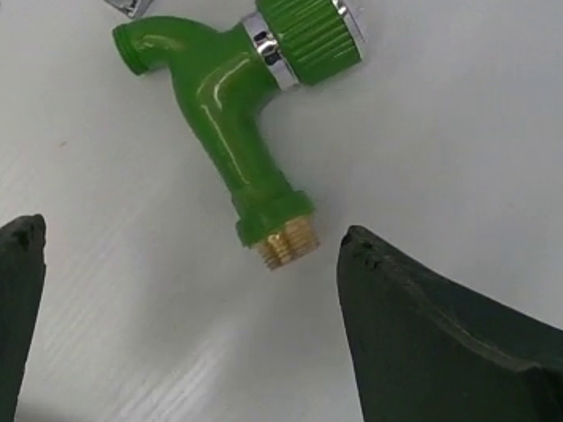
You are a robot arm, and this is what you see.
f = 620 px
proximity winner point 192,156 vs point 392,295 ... point 392,295
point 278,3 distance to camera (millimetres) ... 200
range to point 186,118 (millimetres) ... 214
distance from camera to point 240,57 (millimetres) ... 206
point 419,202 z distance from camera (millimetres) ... 226
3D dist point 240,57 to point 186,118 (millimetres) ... 28
